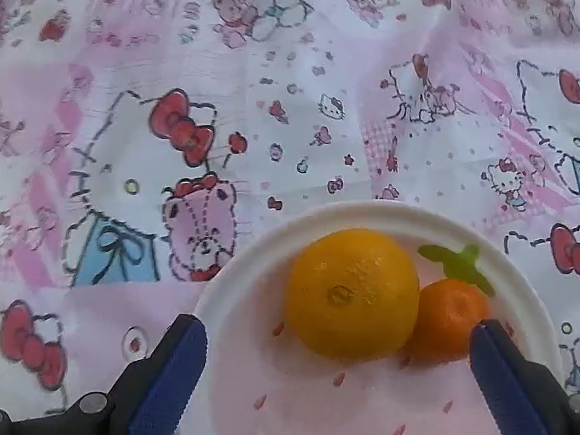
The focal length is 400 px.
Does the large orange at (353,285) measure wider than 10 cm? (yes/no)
no

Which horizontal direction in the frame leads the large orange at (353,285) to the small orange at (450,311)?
right

